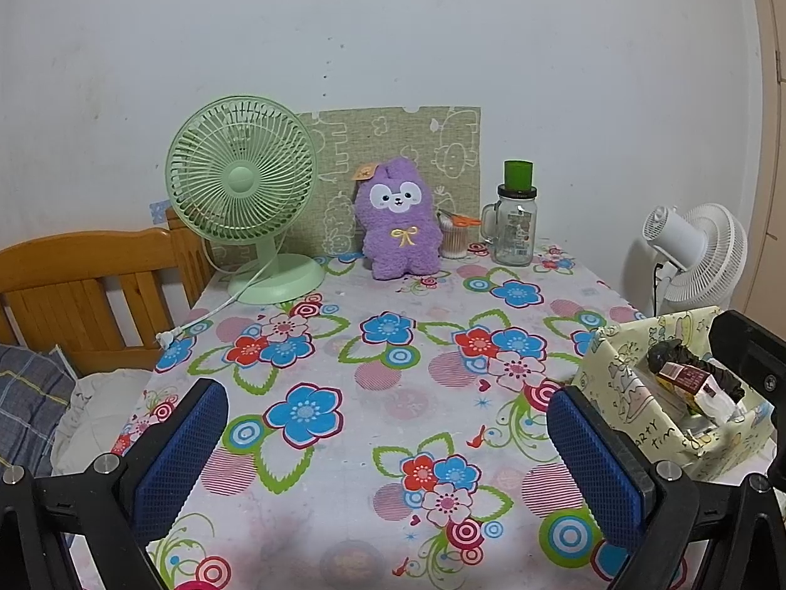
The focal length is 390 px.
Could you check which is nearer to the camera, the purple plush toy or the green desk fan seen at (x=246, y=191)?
the green desk fan
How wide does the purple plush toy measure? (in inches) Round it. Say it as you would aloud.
five inches
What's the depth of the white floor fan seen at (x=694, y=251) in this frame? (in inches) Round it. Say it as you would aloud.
twenty-seven inches
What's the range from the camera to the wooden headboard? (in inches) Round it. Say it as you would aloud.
twenty-seven inches
